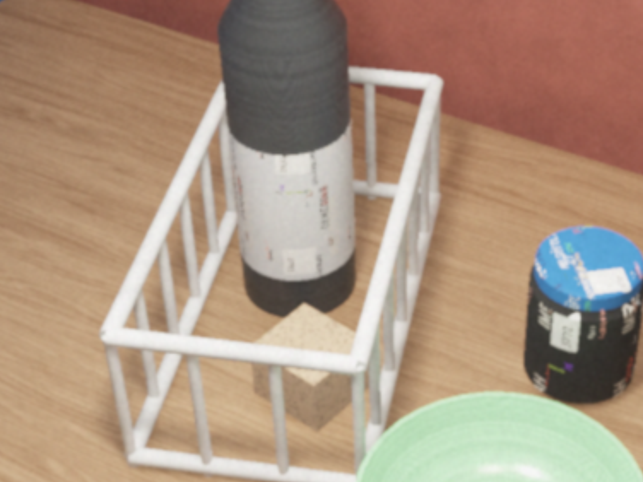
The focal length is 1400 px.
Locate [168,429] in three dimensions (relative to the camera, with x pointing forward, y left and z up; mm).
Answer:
(994, 107, -132)

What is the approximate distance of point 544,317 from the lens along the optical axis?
952 mm

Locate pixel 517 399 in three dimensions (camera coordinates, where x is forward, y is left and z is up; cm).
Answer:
(94.2, -13.2, -10.7)

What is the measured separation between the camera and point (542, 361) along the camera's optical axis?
3.207ft

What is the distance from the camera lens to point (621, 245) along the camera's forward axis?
0.961m

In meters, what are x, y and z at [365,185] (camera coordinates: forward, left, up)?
(1.175, -0.037, 0.046)

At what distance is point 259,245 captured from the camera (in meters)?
1.038

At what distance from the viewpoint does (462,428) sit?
37.23 inches

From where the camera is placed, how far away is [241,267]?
1123 mm

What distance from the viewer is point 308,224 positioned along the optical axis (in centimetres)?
101.6

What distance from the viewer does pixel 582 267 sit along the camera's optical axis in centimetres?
94.5

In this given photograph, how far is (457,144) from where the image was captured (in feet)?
4.057
